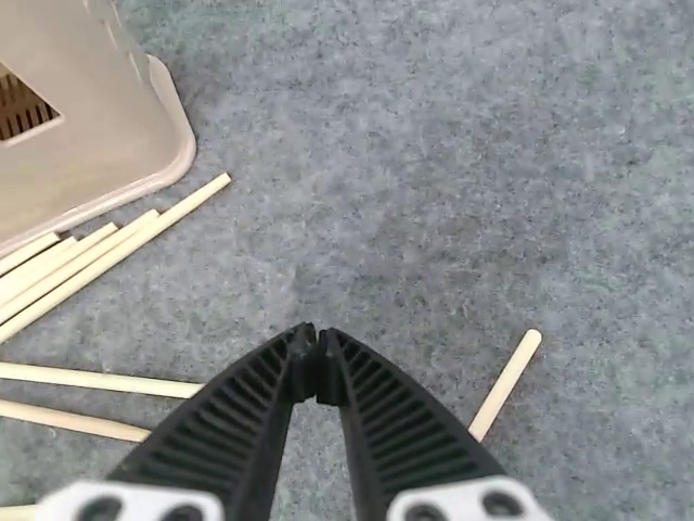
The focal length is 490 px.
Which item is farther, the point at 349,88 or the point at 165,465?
the point at 349,88

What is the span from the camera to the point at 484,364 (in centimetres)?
18.0

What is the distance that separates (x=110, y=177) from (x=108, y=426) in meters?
0.098

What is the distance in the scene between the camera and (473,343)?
0.182 metres

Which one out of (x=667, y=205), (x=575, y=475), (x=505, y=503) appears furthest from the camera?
(x=667, y=205)

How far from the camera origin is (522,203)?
7.75 inches

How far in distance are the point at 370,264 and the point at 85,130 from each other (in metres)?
0.114

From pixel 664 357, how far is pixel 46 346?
236 mm

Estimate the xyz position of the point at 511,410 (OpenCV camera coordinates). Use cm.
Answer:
(5.5, 5.3, 17.5)

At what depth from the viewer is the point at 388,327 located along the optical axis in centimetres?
18.7

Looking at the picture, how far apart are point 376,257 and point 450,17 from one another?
4.73 inches

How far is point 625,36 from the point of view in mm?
215

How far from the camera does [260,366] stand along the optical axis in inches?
4.45

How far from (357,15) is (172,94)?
0.093 meters

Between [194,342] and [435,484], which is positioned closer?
[435,484]

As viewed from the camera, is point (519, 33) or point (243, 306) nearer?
point (243, 306)

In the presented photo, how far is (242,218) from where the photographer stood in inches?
8.12

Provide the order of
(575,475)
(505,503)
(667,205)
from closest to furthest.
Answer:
(505,503) < (575,475) < (667,205)

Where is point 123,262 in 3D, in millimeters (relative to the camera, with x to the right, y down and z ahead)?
(-98, 0, 205)

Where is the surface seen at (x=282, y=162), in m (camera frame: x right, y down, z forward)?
(-0.033, -0.043, 0.212)

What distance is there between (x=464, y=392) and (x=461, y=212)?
0.071 metres

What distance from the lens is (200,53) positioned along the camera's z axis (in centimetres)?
23.4

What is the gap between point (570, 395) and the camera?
17.4cm
